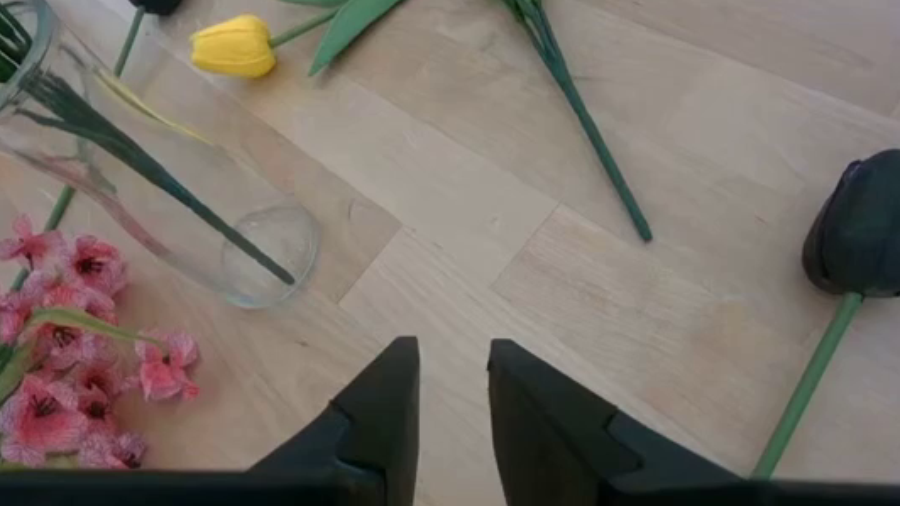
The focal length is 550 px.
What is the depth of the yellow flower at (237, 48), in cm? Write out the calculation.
Physical size ~ 4.4 cm
Opposite edges: (191, 57), (269, 42)
Size in pixels = sqrt((269 - 191)**2 + (57 - 42)**2) = 79 px
Depth = focal length * physical size / size in pixels = 550 * 4.4 / 79 = 30.6 cm
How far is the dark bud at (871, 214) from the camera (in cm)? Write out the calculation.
Physical size ~ 4.5 cm
Opposite edges: (864, 294), (878, 154)
Size in pixels = sqrt((878 - 864)**2 + (294 - 154)**2) = 141 px
Depth = focal length * physical size / size in pixels = 550 * 4.5 / 141 = 17.6 cm
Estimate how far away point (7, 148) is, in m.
0.159
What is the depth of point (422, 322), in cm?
23.4
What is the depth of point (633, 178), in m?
0.228
